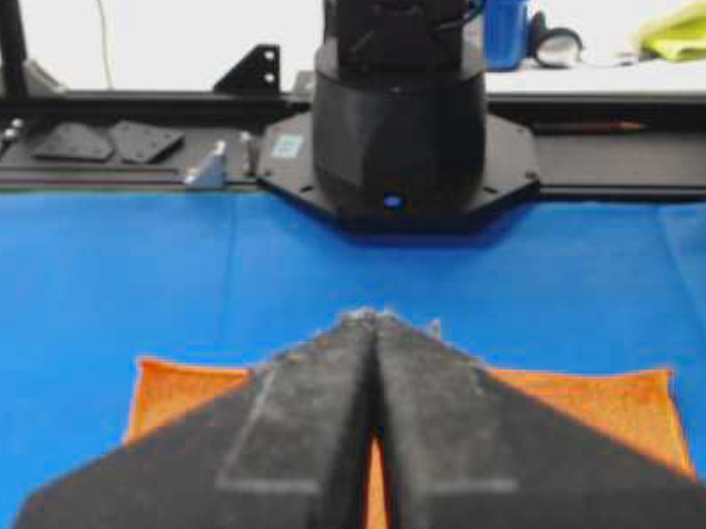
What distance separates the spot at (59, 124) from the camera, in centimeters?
Around 90.3 cm
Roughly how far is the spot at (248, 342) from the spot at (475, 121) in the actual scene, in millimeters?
Around 205 mm
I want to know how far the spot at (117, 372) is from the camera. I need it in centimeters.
Around 64.2 cm
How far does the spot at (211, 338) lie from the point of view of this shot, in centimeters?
Around 66.5 cm
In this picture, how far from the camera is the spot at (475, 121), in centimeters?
Around 73.0 cm
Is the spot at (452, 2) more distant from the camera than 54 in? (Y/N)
N
